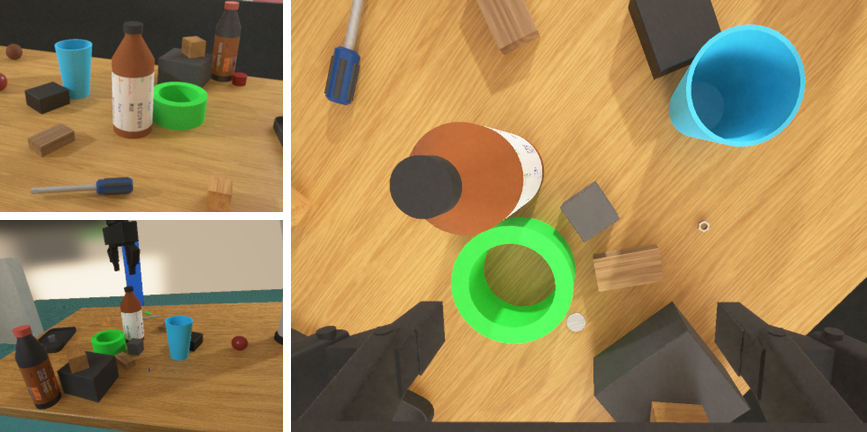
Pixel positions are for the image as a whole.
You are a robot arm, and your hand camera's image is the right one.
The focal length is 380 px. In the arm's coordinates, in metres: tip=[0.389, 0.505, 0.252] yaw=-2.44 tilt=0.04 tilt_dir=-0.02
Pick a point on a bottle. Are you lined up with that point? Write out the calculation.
Bottle: pixel (476, 177)
Going straight down, the gripper lands at: (586, 219)
Gap right in the picture ~ -0.058 m
Gap up in the picture ~ 0.043 m
Picture right, in the arm's axes = (cos(yaw), sin(yaw)) = (cos(-2.44), sin(-2.44)) = (-0.764, -0.645)
Picture up, in the arm's axes = (-sin(yaw), cos(yaw)) = (0.645, -0.764)
Move = gap right * picture right + gap up * picture up = -0.058 * (-0.764, -0.645) + 0.043 * (0.645, -0.764) = (0.072, 0.005) m
New position = tip + move = (0.389, 0.505) + (0.072, 0.005) = (0.461, 0.510) m
Length of the move = sqrt(0.072**2 + 0.005**2) = 0.072 m
Lined up (within 0.02 m)? 0.072 >= 0.02, so no
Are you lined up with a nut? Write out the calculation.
Nut: pixel (707, 226)
Going straight down, the gripper lands at: (586, 219)
Gap right in the picture ~ 0.114 m
Gap up in the picture ~ -0.011 m
Picture right, in the arm's axes = (cos(yaw), sin(yaw)) = (cos(-2.44), sin(-2.44)) = (-0.764, -0.645)
Picture up, in the arm's axes = (-sin(yaw), cos(yaw)) = (0.645, -0.764)
Move = gap right * picture right + gap up * picture up = 0.114 * (-0.764, -0.645) + (-0.011) * (0.645, -0.764) = (-0.094, -0.065) m
New position = tip + move = (0.389, 0.505) + (-0.094, -0.065) = (0.295, 0.440) m
Length of the move = sqrt((-0.094)**2 + (-0.065)**2) = 0.114 m
Lined up (within 0.02 m)? 0.114 >= 0.02, so no
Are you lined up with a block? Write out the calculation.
Block: pixel (628, 267)
Going straight down, the gripper lands at: (586, 219)
Gap right in the picture ~ 0.039 m
Gap up in the picture ~ -0.049 m
Picture right, in the arm's axes = (cos(yaw), sin(yaw)) = (cos(-2.44), sin(-2.44)) = (-0.764, -0.645)
Picture up, in the arm's axes = (-sin(yaw), cos(yaw)) = (0.645, -0.764)
Move = gap right * picture right + gap up * picture up = 0.039 * (-0.764, -0.645) + (-0.049) * (0.645, -0.764) = (-0.061, 0.012) m
New position = tip + move = (0.389, 0.505) + (-0.061, 0.012) = (0.328, 0.517) m
Length of the move = sqrt((-0.061)**2 + 0.012**2) = 0.062 m
Lined up (within 0.02 m)? 0.062 >= 0.02, so no
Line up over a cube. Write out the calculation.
Cube: pixel (590, 211)
Going straight down, the gripper lands at: (586, 219)
Gap right in the picture ~ 0.003 m
Gap up in the picture ~ 0.007 m
Picture right, in the arm's axes = (cos(yaw), sin(yaw)) = (cos(-2.44), sin(-2.44)) = (-0.764, -0.645)
Picture up, in the arm's axes = (-sin(yaw), cos(yaw)) = (0.645, -0.764)
Move = gap right * picture right + gap up * picture up = 0.003 * (-0.764, -0.645) + 0.007 * (0.645, -0.764) = (0.002, -0.007) m
New position = tip + move = (0.389, 0.505) + (0.002, -0.007) = (0.391, 0.498) m
Length of the move = sqrt(0.002**2 + (-0.007)**2) = 0.007 m
Lined up already (within 0.02 m)? 0.007 < 0.02, so yes
